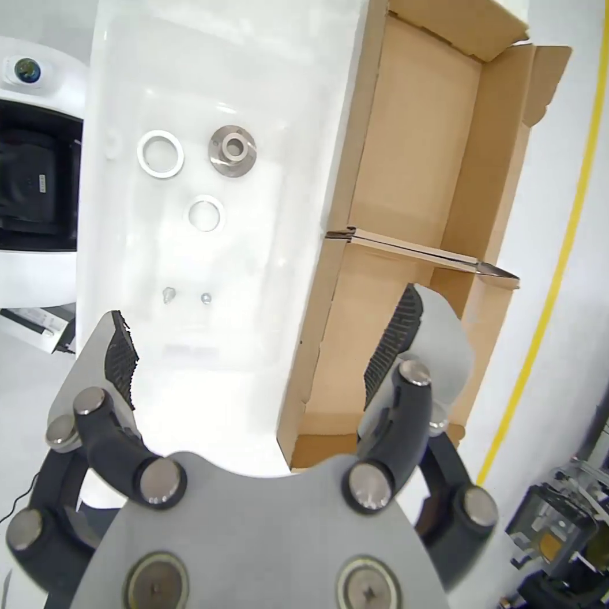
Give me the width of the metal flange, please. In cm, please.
5.6
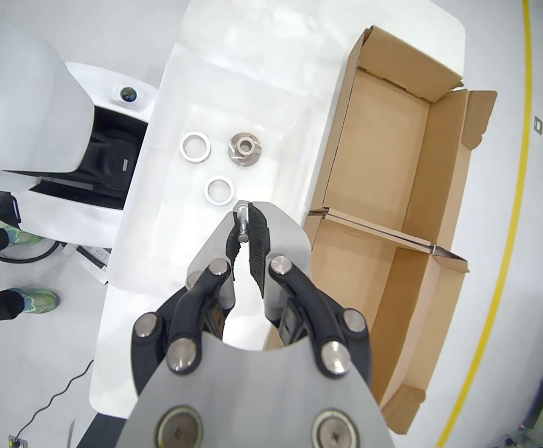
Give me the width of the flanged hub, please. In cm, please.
5.5
